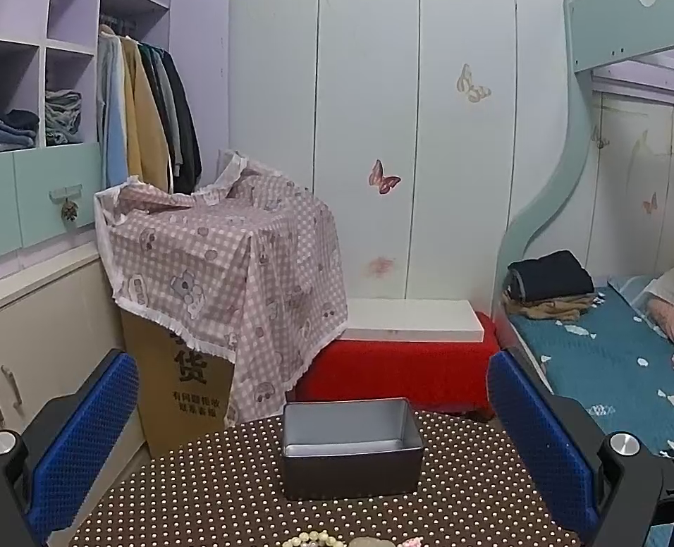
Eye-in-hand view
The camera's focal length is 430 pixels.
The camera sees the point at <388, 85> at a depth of 1.6 m.
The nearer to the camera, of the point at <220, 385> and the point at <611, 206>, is the point at <220, 385>.
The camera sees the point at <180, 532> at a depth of 0.4 m.
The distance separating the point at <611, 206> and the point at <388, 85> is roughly 1.1 m.
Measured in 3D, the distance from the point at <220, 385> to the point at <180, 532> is 0.8 m.
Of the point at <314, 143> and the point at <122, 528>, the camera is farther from the point at <314, 143>.
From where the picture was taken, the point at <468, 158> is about 1.6 m away.
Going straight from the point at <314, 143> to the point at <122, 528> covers 1.5 m.
